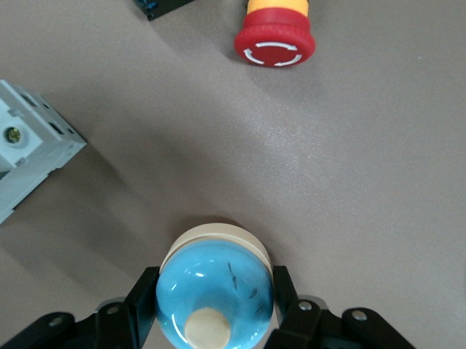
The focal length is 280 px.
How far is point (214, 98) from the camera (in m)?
0.154
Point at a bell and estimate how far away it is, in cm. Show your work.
Position in the image: (218, 281)
Edge pixels: (156, 285), (273, 285)
Size in pixels = 273 - 156 = 117 px
Actual size ≈ 5.5 cm
Depth = focal length * actual size / size in pixels = 280 * 5.5 / 117 = 13.2 cm
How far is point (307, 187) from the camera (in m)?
0.163
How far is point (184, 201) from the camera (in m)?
0.160
